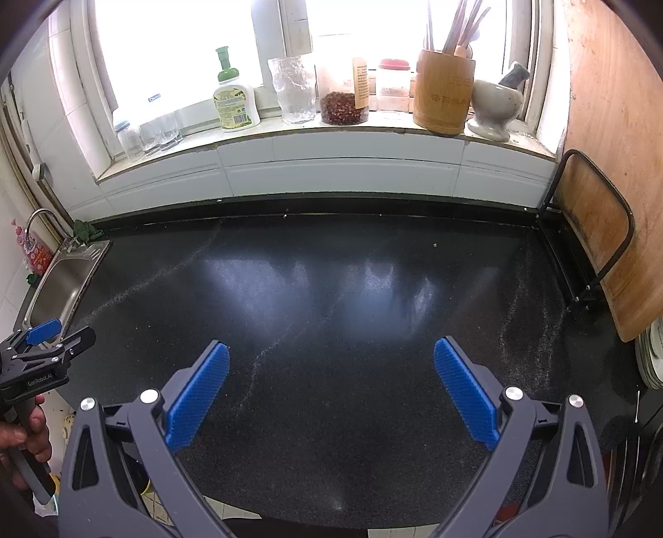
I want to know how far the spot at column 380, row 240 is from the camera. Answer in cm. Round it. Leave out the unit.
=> 43
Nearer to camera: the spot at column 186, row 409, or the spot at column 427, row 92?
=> spot at column 186, row 409
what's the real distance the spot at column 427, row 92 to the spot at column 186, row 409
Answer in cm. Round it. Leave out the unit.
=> 44
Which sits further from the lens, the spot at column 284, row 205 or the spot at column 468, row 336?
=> spot at column 284, row 205
